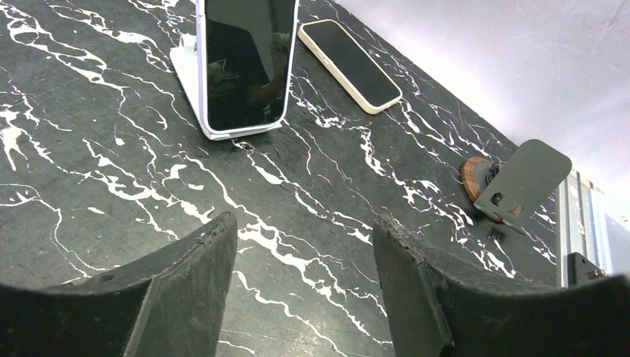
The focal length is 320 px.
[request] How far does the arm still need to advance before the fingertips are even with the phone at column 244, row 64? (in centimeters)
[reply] 14.1 centimeters.
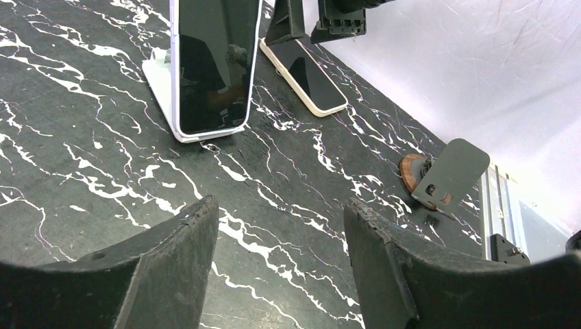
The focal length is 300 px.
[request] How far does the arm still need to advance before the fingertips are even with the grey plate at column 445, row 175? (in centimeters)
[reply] 16.5 centimeters.
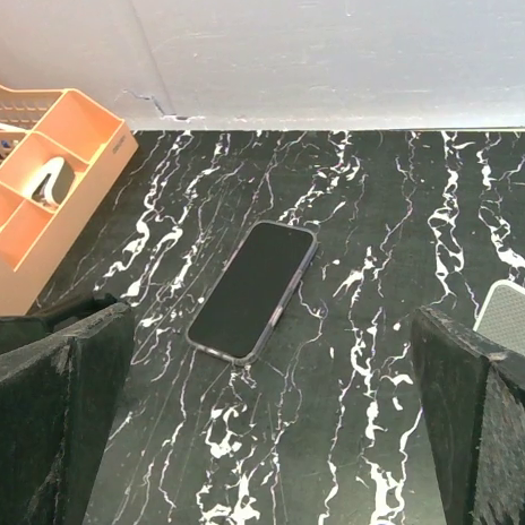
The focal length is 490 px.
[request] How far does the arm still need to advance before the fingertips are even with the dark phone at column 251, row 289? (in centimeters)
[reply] 19.3 centimeters.
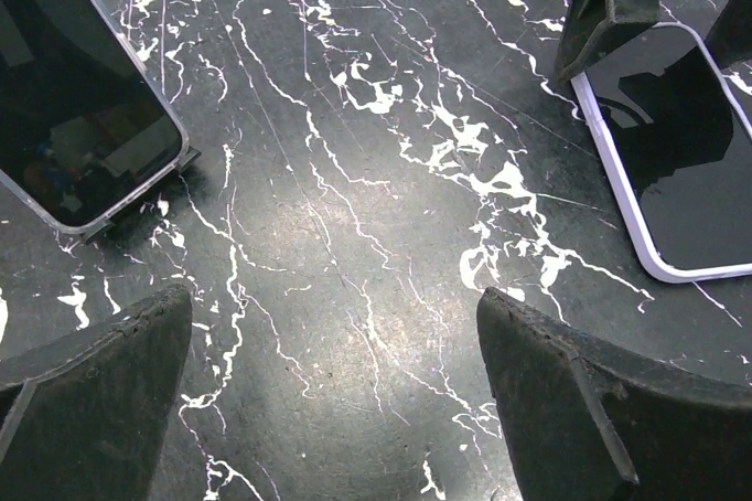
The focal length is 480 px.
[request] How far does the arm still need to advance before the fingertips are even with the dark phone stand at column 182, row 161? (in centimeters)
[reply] 10.4 centimeters.
